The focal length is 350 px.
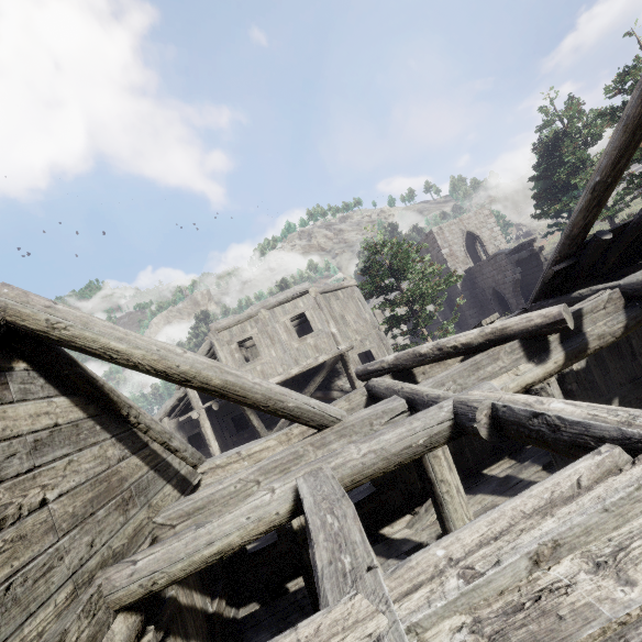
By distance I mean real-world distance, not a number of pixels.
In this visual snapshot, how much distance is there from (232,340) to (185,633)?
33.1 ft

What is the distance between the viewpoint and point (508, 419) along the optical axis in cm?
322

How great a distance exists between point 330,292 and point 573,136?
708 inches

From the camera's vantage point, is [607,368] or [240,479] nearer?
[240,479]

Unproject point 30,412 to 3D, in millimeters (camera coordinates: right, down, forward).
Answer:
(-3075, 979, 3784)

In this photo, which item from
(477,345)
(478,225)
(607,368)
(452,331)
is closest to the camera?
(477,345)

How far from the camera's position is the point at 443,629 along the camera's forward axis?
152cm

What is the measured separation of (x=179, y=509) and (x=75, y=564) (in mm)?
1654

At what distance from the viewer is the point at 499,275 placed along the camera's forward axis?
26.6m

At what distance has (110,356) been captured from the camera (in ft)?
13.7

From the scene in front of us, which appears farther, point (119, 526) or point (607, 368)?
point (607, 368)

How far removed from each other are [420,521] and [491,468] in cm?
222

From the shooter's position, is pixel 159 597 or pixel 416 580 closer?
pixel 416 580

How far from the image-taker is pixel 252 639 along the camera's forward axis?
253 inches

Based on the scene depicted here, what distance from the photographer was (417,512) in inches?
302

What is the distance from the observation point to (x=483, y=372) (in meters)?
5.86

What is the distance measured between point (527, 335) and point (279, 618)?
7.00 metres

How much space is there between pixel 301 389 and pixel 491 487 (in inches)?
392

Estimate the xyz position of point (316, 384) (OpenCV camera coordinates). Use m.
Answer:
(-0.19, 2.70, 14.82)

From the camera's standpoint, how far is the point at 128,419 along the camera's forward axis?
553 centimetres

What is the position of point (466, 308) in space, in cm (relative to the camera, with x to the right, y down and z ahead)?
(1288, -107, 3074)

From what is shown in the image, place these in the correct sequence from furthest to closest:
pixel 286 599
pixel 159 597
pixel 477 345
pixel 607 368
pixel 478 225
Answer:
pixel 478 225 → pixel 607 368 → pixel 286 599 → pixel 477 345 → pixel 159 597

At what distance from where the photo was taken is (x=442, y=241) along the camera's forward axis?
102 ft
